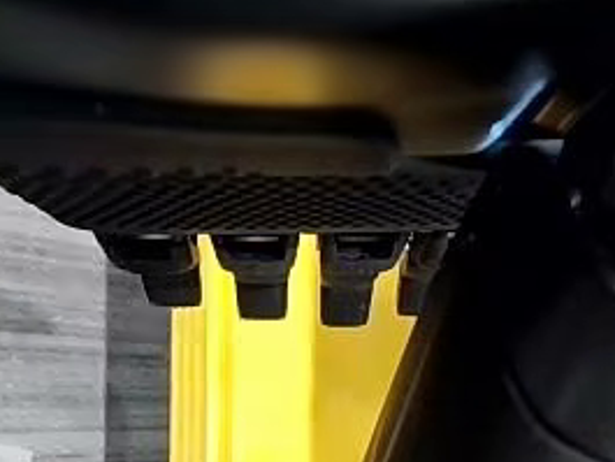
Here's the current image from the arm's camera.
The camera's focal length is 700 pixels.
Query: Find the real distance, not the image one, between pixel (249,179) and pixel (446,196).
Result: Roughly 2.4 cm
Query: Depth to pixel (138,251), please.
Result: Roughly 15.1 cm
Query: the depth at pixel (300,414)?
Result: Roughly 47.8 cm
Query: Depth-wise, how much farther is pixel (249,179) than pixel (602,272)?
Result: Roughly 2.7 cm
Query: Is pixel (163,133) nearer to the camera than pixel (265,221), or the other way round?
Result: Pixel (163,133)
